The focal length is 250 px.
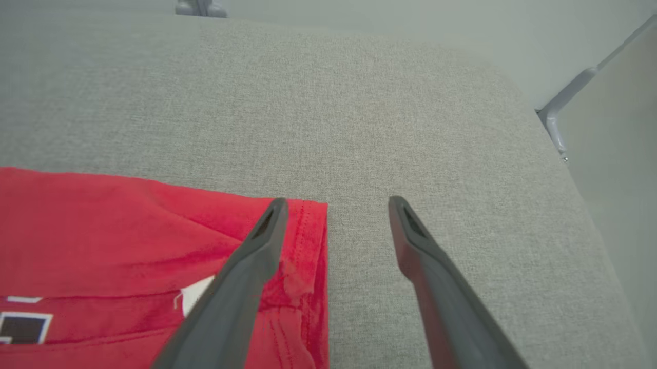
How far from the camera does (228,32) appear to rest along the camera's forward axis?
285 mm

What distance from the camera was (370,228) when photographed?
0.611 ft

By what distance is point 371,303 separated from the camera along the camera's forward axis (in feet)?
0.538

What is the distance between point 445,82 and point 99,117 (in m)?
0.338

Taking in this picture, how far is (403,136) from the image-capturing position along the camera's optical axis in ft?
0.774

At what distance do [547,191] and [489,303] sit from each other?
13.6 cm

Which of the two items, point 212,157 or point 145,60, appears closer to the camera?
point 212,157

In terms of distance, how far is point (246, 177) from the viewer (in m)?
0.190

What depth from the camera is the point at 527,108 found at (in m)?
0.307

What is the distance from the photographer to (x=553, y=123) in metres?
0.764

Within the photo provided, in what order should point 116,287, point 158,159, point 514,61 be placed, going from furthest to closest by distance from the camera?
1. point 514,61
2. point 158,159
3. point 116,287

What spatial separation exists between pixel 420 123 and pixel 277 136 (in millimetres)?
138

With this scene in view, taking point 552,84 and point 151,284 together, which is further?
point 552,84

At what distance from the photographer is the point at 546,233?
212 millimetres

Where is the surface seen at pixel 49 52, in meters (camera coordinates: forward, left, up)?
(0.228, 0.269, 0.127)

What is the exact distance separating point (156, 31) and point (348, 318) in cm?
33.9

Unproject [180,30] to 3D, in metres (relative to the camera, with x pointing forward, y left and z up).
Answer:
(0.275, 0.163, 0.169)

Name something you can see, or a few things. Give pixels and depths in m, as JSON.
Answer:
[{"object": "jersey", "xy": [128, 231], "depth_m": 0.151}]
